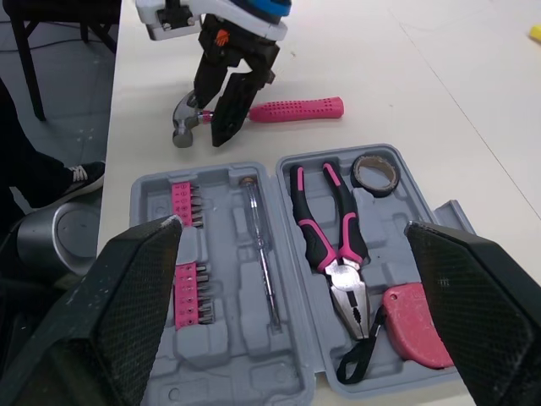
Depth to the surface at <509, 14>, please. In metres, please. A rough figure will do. 0.48
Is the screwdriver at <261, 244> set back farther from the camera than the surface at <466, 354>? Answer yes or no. Yes
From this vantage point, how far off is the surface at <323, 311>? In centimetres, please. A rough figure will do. 23
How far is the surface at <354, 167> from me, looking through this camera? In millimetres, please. 301
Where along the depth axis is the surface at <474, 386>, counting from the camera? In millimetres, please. 71
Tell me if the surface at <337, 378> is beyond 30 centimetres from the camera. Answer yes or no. No
